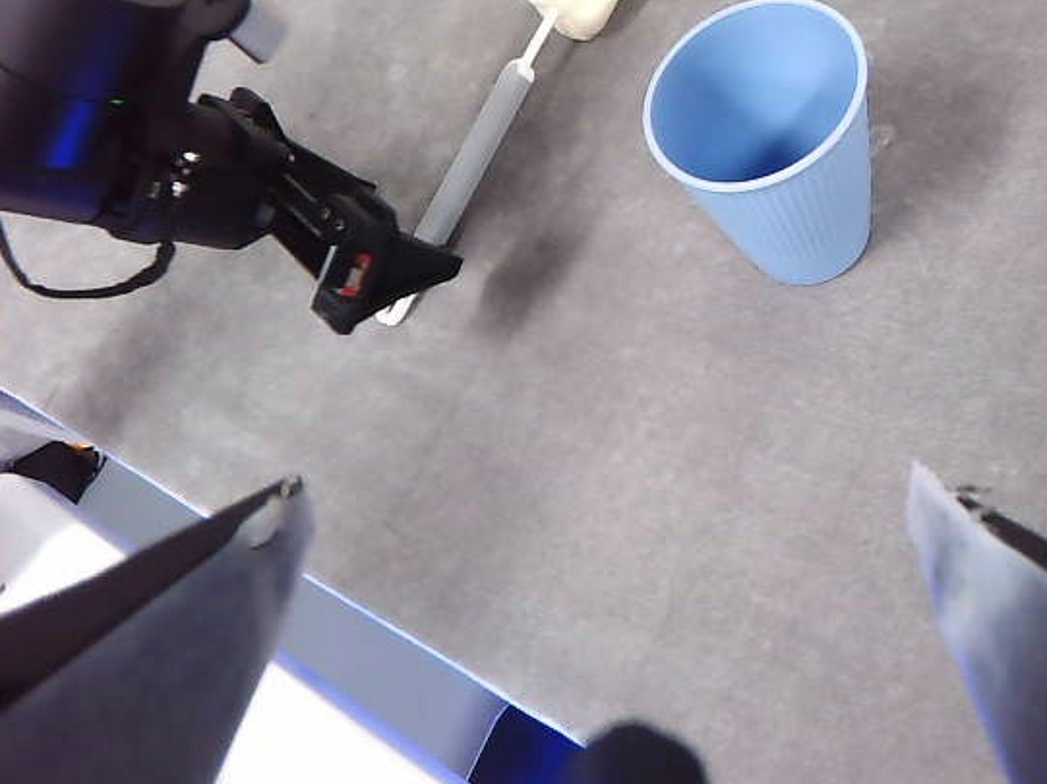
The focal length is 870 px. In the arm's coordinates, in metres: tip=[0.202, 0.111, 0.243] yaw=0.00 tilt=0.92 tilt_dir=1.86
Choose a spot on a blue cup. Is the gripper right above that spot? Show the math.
Blue cup: pixel (755, 101)
Going straight down, the gripper lands at: (828, 687)
Error right in the picture ≈ 0.003 m
Error up in the picture ≈ 0.221 m
Picture right, in the arm's axes = (cos(yaw), sin(yaw)) = (cos(0.00), sin(0.00)) = (1.000, 0.000)
Picture up, in the arm's axes = (-sin(yaw), cos(yaw)) = (0.000, 1.000)
Move = error right · picture right + error up · picture up = 0.003 · (1.000, 0.000) + 0.221 · (0.000, 1.000) = (0.003, 0.221) m
New position = tip + move = (0.202, 0.111) + (0.003, 0.221) = (0.205, 0.332) m
Distance to move = √(0.003² + 0.221²) = 0.221 m
Lined up (within 0.02 m)? 0.221 ≥ 0.02, so no
